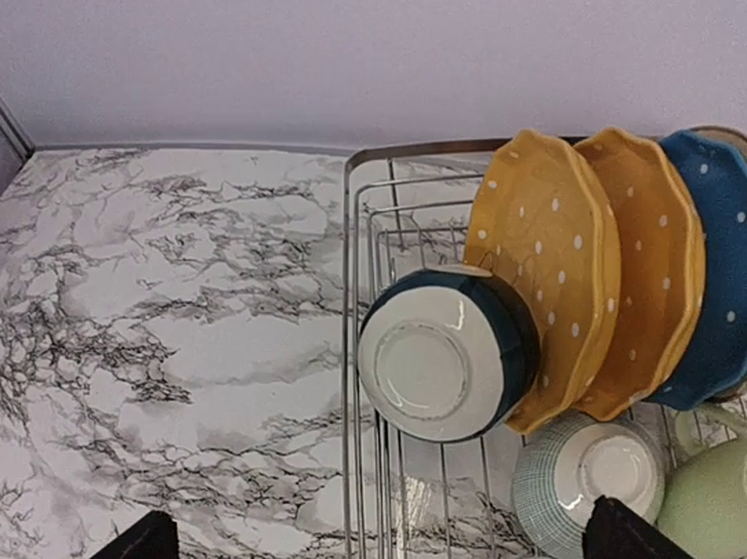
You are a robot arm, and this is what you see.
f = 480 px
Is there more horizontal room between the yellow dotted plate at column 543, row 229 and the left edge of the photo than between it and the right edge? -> yes
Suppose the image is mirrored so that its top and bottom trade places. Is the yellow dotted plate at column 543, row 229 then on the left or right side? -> right
